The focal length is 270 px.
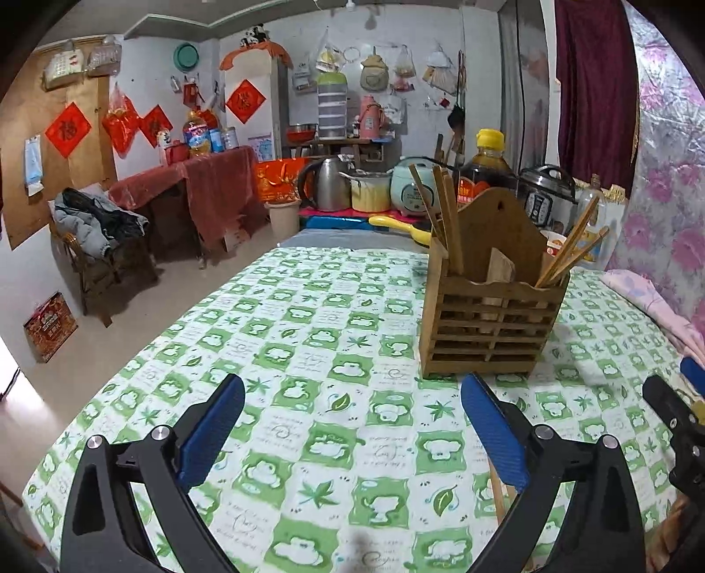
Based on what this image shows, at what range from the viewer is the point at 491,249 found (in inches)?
10.26

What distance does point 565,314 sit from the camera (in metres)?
0.376

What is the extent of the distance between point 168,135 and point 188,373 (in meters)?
1.822

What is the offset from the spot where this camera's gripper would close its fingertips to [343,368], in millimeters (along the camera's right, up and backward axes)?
(-11, -38, -158)

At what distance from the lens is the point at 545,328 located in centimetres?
23.5

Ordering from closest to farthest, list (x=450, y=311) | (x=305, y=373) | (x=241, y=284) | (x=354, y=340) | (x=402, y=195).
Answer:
(x=450, y=311) < (x=305, y=373) < (x=354, y=340) < (x=241, y=284) < (x=402, y=195)

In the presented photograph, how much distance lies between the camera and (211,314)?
379 millimetres

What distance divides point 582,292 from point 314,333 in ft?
1.898

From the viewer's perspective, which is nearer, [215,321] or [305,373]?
[305,373]

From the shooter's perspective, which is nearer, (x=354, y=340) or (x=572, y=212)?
(x=354, y=340)

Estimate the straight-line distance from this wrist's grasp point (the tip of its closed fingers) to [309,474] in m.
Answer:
0.116

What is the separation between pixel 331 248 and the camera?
0.669 meters

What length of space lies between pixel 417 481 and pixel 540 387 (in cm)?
18.7

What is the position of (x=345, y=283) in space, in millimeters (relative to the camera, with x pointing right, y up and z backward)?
(-15, 30, -471)

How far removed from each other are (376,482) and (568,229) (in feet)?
3.469

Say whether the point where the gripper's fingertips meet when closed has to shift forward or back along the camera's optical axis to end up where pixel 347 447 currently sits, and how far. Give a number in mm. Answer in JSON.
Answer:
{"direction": "forward", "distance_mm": 72}

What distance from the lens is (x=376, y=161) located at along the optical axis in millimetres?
1963

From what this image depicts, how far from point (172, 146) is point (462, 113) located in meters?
2.171

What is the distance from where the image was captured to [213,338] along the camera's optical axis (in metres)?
0.325

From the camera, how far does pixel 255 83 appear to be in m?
1.667

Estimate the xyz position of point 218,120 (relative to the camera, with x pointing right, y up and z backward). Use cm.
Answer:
(-140.7, 188.1, -209.9)

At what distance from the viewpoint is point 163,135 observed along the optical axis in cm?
118.8

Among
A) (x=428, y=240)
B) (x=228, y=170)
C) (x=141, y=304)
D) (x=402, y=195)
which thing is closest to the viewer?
(x=428, y=240)

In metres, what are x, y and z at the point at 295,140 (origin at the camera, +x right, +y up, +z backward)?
(-0.458, 1.257, -1.824)

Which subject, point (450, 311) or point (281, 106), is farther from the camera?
point (281, 106)

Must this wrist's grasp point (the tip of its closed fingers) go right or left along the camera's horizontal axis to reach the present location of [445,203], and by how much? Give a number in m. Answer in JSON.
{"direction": "right", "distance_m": 0.069}

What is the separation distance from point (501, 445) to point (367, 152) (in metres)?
2.242
